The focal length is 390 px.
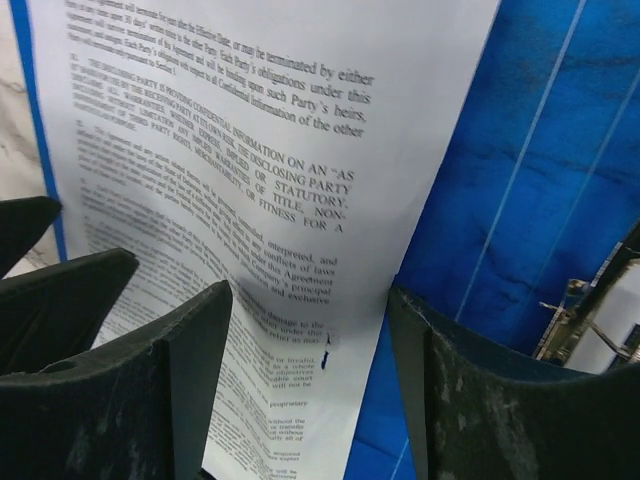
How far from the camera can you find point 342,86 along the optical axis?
4.69 inches

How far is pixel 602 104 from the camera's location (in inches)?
4.11

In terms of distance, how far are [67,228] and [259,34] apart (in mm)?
178

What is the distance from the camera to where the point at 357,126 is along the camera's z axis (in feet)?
0.399

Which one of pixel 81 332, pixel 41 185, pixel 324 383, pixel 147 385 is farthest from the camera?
pixel 41 185

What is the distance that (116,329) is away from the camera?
24.9 centimetres

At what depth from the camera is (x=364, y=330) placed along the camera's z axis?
0.517 ft

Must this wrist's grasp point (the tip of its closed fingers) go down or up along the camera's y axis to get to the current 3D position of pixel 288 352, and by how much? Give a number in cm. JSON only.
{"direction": "down", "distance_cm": 2.8}

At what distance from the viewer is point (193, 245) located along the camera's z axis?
185mm

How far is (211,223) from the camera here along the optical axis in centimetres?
17.0

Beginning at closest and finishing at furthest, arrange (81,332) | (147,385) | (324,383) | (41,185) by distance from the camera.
(147,385)
(81,332)
(324,383)
(41,185)

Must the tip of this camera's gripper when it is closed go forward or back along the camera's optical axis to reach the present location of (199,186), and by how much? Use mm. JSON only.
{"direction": "forward", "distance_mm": 20}

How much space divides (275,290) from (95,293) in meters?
0.072

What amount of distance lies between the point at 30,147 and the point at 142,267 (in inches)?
4.14

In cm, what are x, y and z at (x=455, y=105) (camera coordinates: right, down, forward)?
(3.9, -4.1, 11.6)

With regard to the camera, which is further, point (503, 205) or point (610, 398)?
point (503, 205)

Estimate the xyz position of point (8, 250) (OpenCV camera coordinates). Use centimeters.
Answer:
(-17.0, 0.4, 20.9)

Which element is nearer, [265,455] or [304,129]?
[304,129]

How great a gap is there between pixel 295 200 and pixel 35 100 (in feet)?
0.553

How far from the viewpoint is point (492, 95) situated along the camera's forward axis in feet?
0.379

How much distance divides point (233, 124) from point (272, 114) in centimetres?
2.1

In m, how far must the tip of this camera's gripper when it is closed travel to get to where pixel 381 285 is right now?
0.028

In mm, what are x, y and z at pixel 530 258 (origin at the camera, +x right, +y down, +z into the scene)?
(68, 5, 128)

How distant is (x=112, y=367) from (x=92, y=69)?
0.526 feet

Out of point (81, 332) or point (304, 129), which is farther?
point (81, 332)

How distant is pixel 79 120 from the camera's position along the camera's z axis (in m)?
0.192

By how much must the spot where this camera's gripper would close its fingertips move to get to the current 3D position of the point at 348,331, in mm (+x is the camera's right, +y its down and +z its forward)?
(16, 16, 9)
